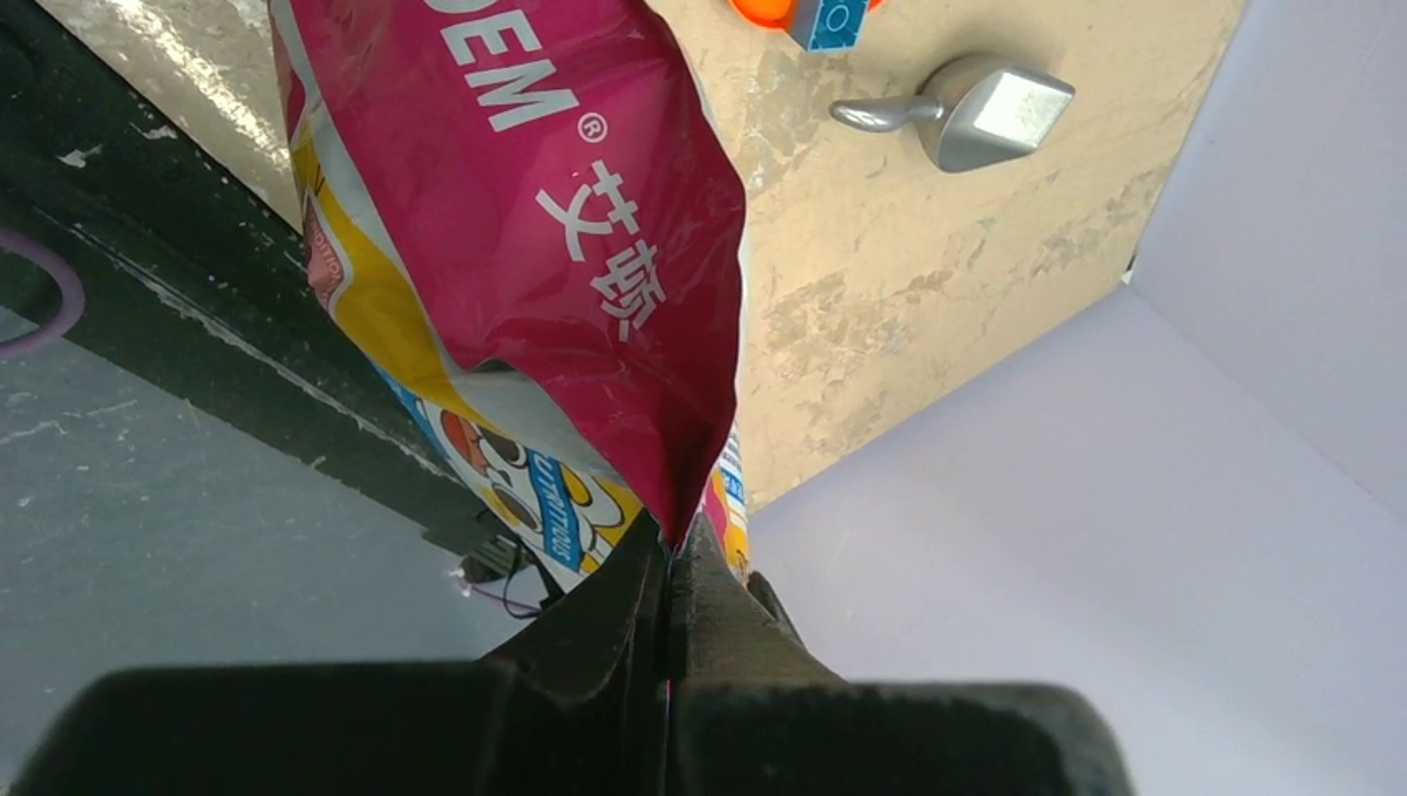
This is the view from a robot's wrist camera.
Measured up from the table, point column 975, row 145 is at 0.03 metres.
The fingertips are 0.27 metres off the table.
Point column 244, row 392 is 0.00 metres above the table.
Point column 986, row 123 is 0.03 metres above the table.
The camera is 0.33 metres above the table.
